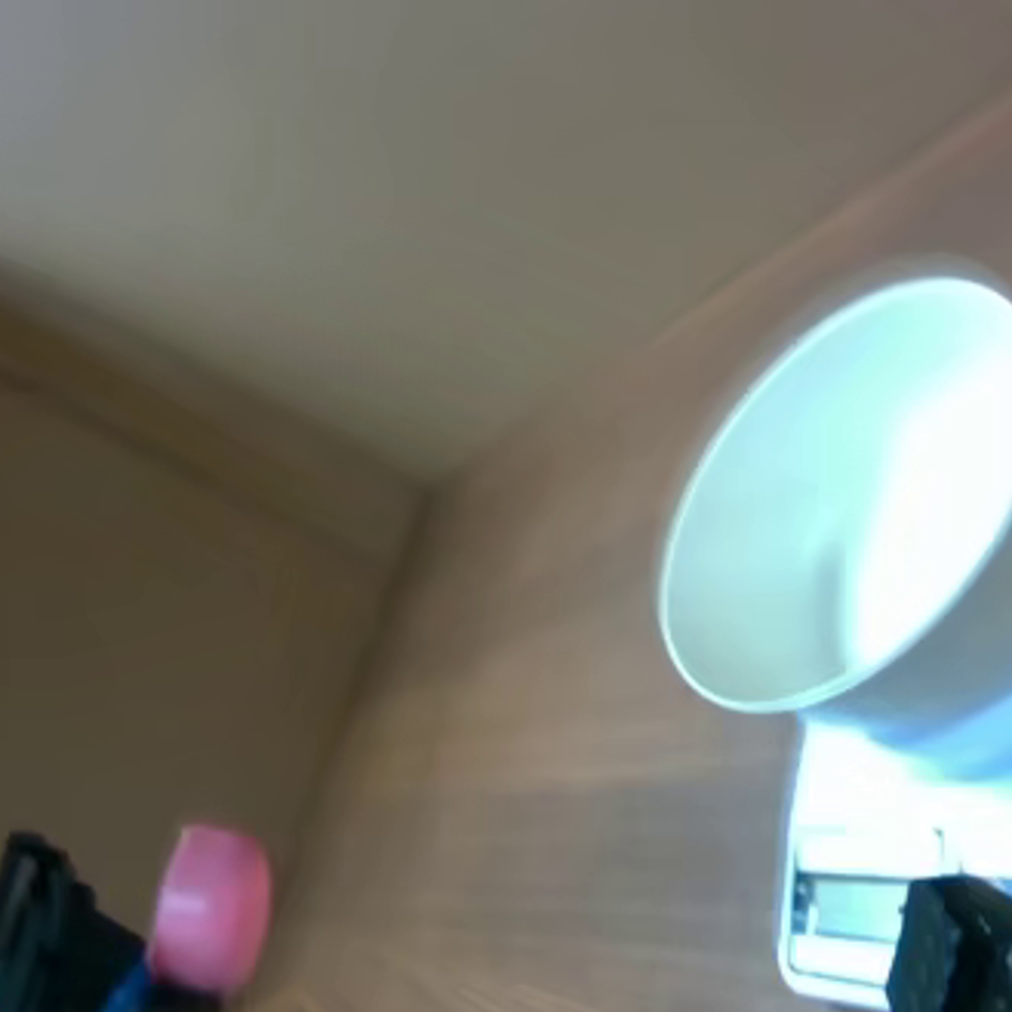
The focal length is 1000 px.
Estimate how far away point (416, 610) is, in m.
1.006
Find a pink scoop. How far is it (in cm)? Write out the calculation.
Pixel: (216, 890)
Endpoints: (193, 989), (232, 831)
Span in pixels = √((232 − 193)² + (989 − 831)²) = 163 px
Physical span ≈ 6.3 cm
Depth = focal length × physical span ÷ span in pixels = 1000 × 6.3 ÷ 163 = 38.7 cm
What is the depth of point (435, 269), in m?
0.819
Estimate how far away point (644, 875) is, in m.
0.511
